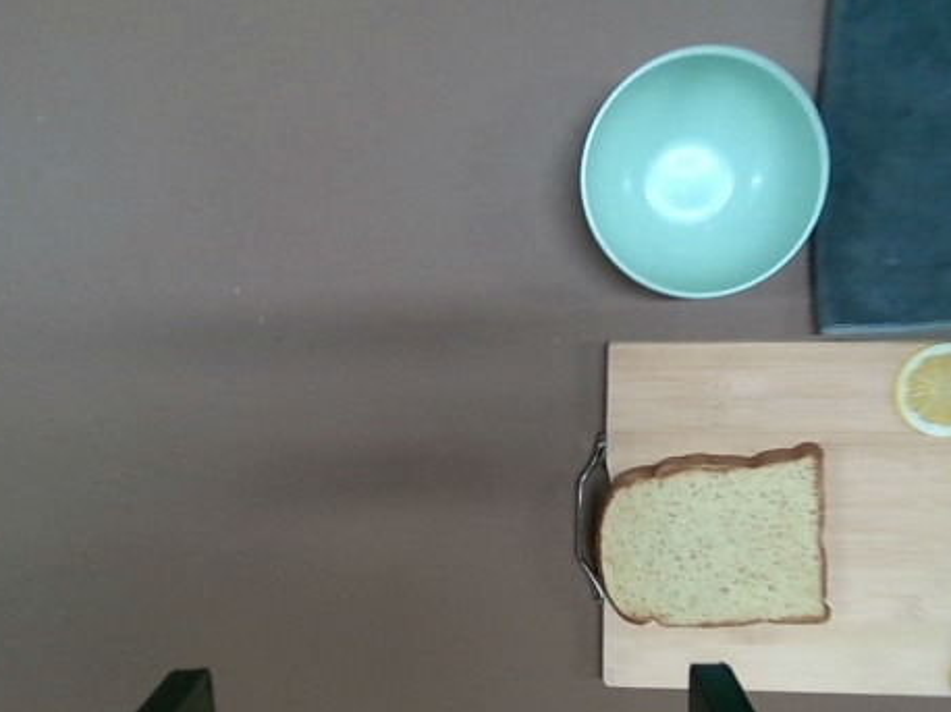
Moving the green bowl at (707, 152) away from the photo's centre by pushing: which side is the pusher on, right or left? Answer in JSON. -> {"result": "left"}
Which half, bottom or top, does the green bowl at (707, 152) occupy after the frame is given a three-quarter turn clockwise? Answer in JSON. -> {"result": "top"}
